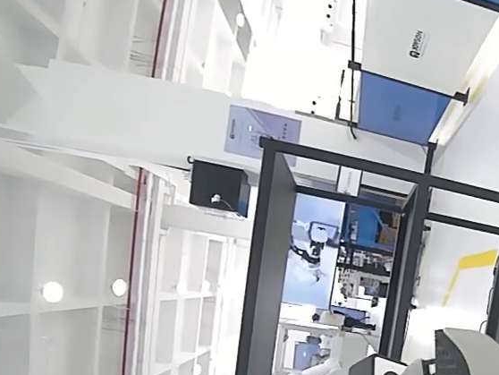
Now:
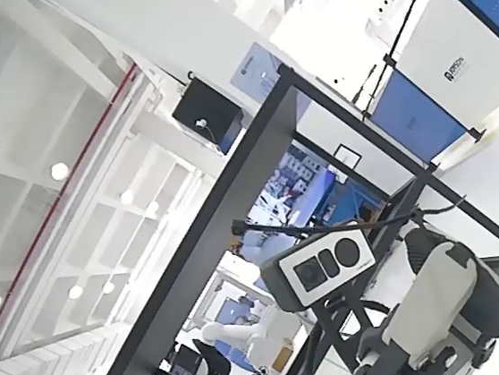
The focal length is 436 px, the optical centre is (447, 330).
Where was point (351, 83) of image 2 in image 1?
[329, 99]
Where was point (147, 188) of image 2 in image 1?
[194, 271]
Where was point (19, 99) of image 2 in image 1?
[59, 240]
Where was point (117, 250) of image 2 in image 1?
[191, 334]
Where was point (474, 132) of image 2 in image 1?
[459, 95]
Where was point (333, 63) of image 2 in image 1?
[305, 88]
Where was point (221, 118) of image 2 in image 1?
[230, 186]
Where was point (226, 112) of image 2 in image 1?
[232, 179]
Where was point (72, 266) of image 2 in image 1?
[161, 363]
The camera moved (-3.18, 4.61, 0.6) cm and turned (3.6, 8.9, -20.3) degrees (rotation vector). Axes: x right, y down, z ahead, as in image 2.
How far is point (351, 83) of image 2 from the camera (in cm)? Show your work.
Match in image 1: (329, 99)
Lens distortion: too large to triangulate
Depth by eye ≈ 456.0 cm
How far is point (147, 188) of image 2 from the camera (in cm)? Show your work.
Match in image 1: (194, 271)
Lens distortion: too large to triangulate
Depth by eye ≈ 463.5 cm
